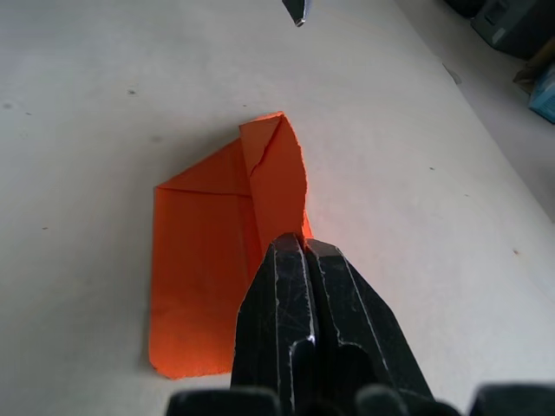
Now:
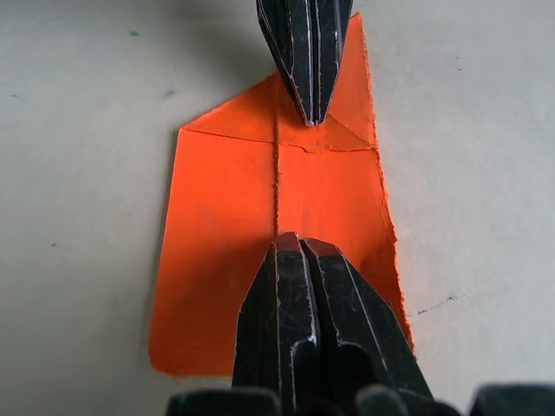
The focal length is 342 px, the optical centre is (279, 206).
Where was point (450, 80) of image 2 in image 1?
[355, 173]
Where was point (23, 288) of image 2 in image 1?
[1, 263]
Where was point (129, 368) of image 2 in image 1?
[89, 338]
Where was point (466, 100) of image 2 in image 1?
[364, 188]
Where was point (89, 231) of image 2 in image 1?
[70, 228]
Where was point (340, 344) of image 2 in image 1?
on the gripper
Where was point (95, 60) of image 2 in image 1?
[95, 105]
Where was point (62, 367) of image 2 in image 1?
[27, 331]
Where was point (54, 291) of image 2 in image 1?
[30, 270]
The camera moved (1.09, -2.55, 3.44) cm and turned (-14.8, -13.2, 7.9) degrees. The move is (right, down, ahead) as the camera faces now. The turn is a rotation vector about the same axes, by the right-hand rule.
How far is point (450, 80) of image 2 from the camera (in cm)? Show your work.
Same point in image 1: (355, 173)
Lens distortion: small
With the camera's turn undone = (355, 173) rotated by (14.8, 13.2, -7.9) degrees = (440, 54)
Disparity in y = 54 − 80 = -26 px
Pixels from centre = 54 − 206 = -152 px
Depth = (focal length × move down − pixels from centre × move ahead) / disparity = (342 × (-2.55) − (-152) × 3.44) / (-26) = (-872.1 − (-522.88)) / (-26) = -349.22 / (-26) = 13.4 cm
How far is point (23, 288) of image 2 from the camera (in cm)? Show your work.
Same point in image 1: (1, 263)
Lens distortion: small
With the camera's turn undone = (1, 263) rotated by (14.8, 13.2, -7.9) degrees = (120, 199)
Disparity in x = 120 − 23 = 97 px
Pixels from centre = 120 − 279 = -159 px
Depth = (focal length × move right − pixels from centre × move ahead) / disparity = (342 × 1.09 − (-159) × 3.44) / 97 = (372.78 − (-546.96)) / 97 = 919.74 / 97 = 9.5 cm
